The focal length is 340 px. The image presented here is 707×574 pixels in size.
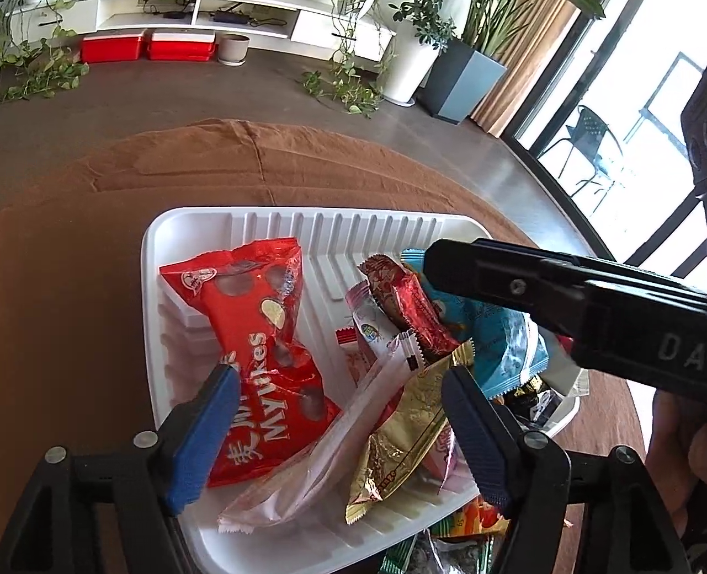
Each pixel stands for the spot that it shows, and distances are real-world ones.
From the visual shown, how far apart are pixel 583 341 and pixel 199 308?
0.476 ft

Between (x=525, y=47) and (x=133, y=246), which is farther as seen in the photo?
(x=525, y=47)

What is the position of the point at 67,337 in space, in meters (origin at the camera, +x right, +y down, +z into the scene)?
(-0.153, 0.028, 0.135)

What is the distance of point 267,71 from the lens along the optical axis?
1.465 metres

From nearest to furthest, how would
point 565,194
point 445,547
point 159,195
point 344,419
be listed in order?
point 344,419
point 445,547
point 159,195
point 565,194

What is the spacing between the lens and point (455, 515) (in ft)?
0.462

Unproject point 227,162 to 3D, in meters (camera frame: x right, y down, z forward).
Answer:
(-0.105, -0.105, 0.260)

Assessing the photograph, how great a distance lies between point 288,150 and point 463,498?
308 mm

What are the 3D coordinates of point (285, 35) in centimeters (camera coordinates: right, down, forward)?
(-31.5, -121.0, 129.3)

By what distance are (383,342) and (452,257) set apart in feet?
0.173

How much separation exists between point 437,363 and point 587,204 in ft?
8.237

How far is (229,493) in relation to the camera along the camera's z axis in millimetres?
127

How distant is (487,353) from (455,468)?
63mm

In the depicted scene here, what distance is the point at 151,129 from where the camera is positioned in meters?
0.944

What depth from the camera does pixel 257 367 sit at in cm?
13.4

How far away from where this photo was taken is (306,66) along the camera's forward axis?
5.413 ft

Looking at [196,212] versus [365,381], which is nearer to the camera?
[365,381]

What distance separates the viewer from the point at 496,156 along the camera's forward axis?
1.964 m

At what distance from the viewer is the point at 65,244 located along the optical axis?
162 millimetres

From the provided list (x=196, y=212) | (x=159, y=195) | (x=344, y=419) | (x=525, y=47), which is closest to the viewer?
(x=344, y=419)

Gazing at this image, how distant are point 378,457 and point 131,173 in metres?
0.258

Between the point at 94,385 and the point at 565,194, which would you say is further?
the point at 565,194

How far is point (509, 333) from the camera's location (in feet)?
0.522
